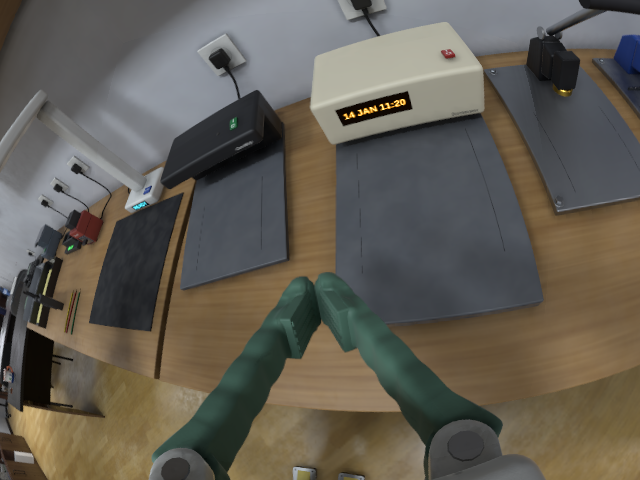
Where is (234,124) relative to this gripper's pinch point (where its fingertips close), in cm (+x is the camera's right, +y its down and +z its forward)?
(-15.5, -24.6, 31.7)

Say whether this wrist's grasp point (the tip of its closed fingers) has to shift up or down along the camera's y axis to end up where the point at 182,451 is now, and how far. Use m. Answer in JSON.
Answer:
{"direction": "down", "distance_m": 0.026}

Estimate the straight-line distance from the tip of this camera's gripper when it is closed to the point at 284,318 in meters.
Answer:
0.044

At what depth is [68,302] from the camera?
820 mm

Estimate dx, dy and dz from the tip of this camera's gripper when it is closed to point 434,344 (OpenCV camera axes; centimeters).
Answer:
(14.1, 9.3, 14.8)

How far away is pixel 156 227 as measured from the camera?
2.237ft

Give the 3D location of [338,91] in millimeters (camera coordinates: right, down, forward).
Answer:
(27, -216, 386)

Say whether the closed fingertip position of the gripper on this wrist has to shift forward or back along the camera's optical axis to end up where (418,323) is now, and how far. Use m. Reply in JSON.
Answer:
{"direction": "forward", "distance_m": 0.156}

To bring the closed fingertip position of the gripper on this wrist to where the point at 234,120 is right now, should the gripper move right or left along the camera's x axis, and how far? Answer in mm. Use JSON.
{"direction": "left", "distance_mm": 157}

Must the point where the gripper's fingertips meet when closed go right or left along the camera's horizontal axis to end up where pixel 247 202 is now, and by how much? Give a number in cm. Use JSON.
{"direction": "left", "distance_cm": 13.8}

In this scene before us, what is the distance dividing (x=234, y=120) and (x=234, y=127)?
18 millimetres

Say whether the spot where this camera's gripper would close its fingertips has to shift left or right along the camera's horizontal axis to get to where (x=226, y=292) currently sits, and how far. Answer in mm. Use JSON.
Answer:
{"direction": "left", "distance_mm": 164}

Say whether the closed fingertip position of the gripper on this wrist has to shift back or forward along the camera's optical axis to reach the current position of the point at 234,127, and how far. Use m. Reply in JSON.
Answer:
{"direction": "forward", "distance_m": 0.315}

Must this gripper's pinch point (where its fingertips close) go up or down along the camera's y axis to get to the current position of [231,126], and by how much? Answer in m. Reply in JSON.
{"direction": "up", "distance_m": 0.243}

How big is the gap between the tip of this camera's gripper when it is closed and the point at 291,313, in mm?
40

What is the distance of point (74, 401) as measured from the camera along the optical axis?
182.3 centimetres

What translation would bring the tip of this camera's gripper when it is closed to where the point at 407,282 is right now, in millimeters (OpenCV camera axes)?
(107, 17, 167)

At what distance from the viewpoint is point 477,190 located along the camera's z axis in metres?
0.349
